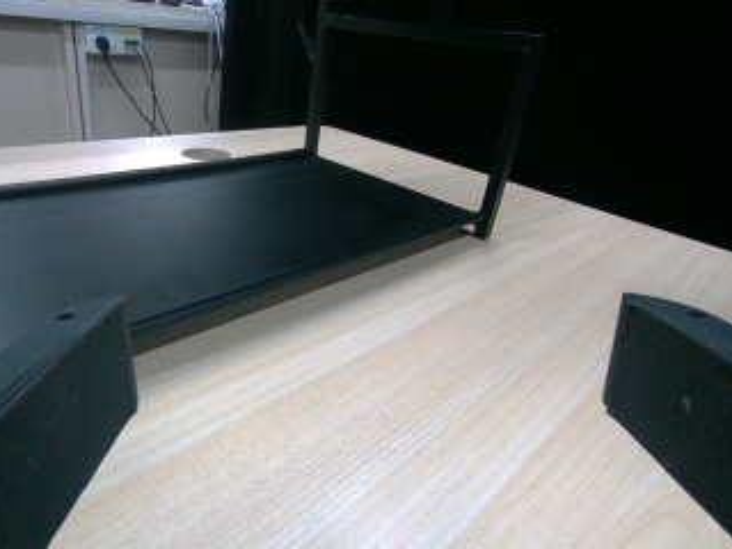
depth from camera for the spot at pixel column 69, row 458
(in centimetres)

Roughly 6.8 cm.

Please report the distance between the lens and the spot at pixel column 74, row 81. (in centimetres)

Roughly 142.6 cm.

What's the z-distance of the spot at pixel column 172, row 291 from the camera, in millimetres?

Roughly 250 mm.

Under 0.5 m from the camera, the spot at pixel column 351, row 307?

Yes.

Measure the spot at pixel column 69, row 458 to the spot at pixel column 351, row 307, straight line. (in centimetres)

Roughly 21.1 cm.

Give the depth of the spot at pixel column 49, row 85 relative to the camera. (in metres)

Roughly 1.381 m.

